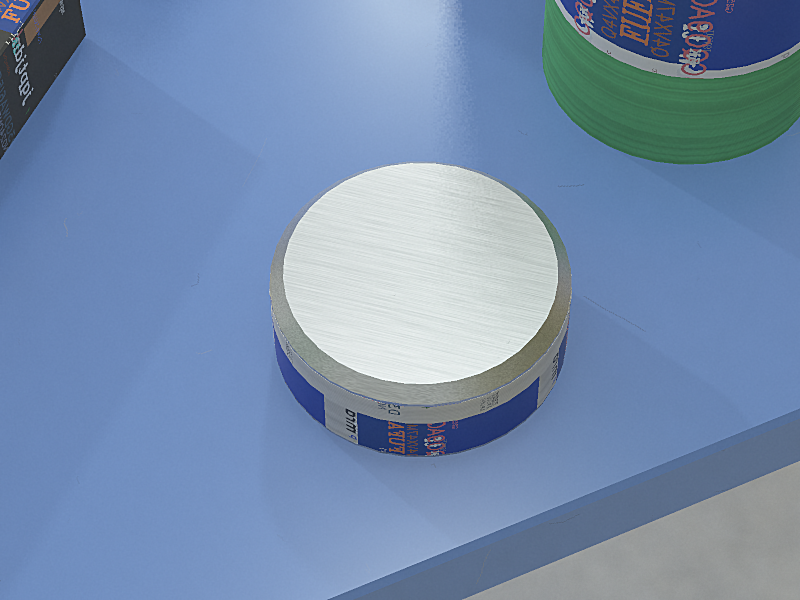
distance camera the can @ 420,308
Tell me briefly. About 23.7 in from the camera.
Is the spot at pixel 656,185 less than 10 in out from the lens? no
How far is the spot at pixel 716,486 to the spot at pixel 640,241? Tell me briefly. The distance is about 3.1 in.
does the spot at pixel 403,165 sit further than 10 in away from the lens yes
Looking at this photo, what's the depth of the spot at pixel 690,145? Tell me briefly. 26.3 in, roughly.
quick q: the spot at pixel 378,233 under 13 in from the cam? no
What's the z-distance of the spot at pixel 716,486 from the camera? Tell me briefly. Roughly 25.0 in from the viewpoint.
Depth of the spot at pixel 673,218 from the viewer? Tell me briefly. About 26.1 in.
